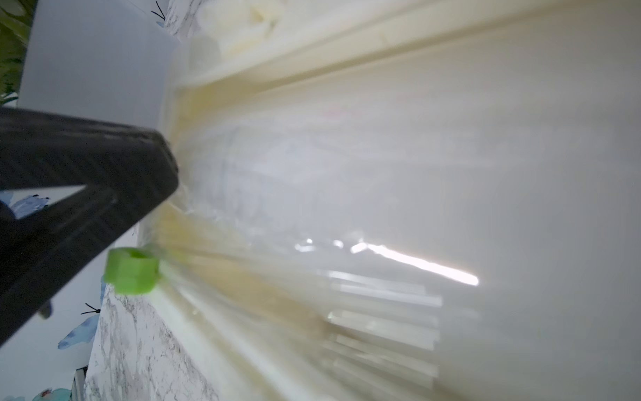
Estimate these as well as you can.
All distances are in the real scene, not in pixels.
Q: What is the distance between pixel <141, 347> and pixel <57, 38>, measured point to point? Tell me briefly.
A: Approximately 29.3 cm.
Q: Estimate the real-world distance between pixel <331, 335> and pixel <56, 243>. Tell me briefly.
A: Roughly 8.2 cm in a straight line.
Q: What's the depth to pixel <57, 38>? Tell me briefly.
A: About 12.5 cm.
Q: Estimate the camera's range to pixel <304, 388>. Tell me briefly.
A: Close to 6.2 cm.
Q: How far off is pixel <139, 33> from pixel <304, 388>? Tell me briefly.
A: Best guess: 21.0 cm.
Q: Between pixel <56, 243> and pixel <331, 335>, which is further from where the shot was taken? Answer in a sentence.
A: Pixel <331, 335> is the farther one.
